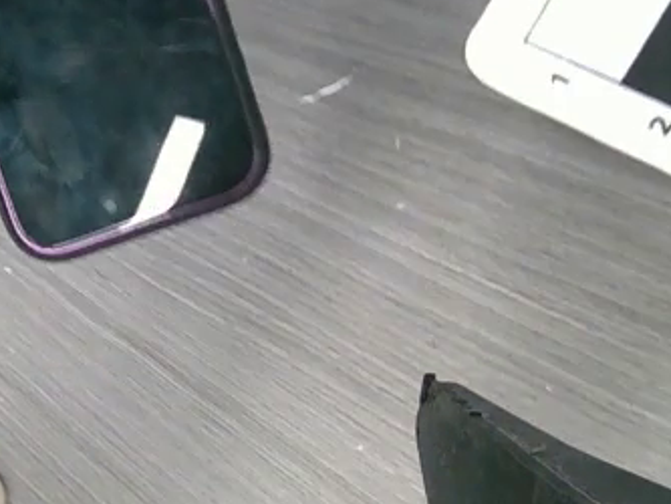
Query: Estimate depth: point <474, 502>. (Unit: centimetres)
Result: 12.3 cm
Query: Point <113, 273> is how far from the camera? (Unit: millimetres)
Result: 429 mm
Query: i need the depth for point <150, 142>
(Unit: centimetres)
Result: 22.4 cm
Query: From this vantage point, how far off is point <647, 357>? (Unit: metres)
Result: 0.300 m
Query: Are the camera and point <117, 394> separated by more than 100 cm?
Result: Nope
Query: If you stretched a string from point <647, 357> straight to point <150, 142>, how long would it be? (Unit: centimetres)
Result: 17.7 cm
